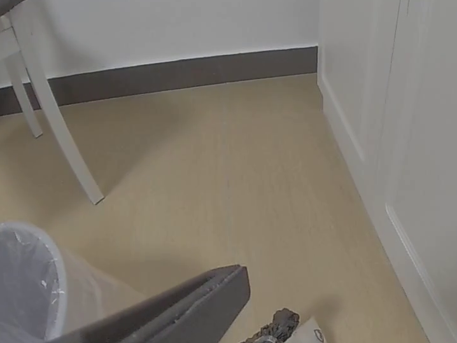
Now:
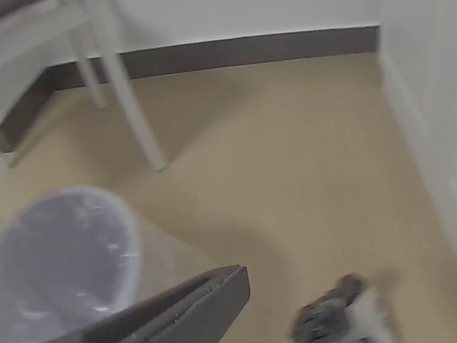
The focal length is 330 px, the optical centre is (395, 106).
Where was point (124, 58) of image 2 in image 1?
[57, 84]
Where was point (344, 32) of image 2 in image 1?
[284, 53]
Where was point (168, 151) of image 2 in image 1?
[104, 182]
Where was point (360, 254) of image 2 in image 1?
[300, 285]
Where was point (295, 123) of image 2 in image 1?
[233, 149]
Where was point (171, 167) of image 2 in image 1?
[108, 199]
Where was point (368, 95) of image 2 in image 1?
[308, 118]
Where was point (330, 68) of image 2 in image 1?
[270, 91]
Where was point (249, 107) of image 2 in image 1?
[185, 133]
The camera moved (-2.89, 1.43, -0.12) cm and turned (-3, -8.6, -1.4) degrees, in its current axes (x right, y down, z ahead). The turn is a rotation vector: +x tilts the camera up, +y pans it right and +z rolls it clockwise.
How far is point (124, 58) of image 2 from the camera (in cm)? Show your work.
In image 1: (57, 84)
Lens distortion: too large to triangulate
Depth by eye ≈ 80.8 cm
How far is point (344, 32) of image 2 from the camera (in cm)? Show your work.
In image 1: (284, 53)
Lens distortion: small
Corrected for the turn = (284, 53) rotated by (3, 8.6, 1.4) degrees = (338, 35)
Shift in x = 338 - 344 = -6 px, too small to triangulate
Depth by eye ≈ 98.9 cm
